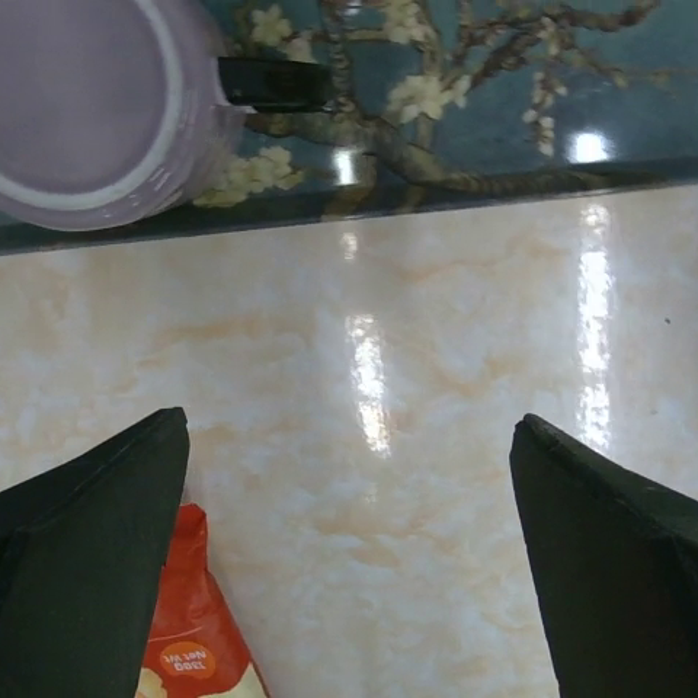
Query: Would the hand remain short of the floral tray at (618, 102) following a 30 centimetres forward move along its axis? Write 1 for yes and 0 for no.
Result: 0
Query: Can you tell me the distance from the gripper's fingers to the lilac mug at (58, 102) (centimetres)? Number only.
Result: 11.9
Query: Gripper needs to go left or right to reach the floral tray at (618, 102)?
Result: right
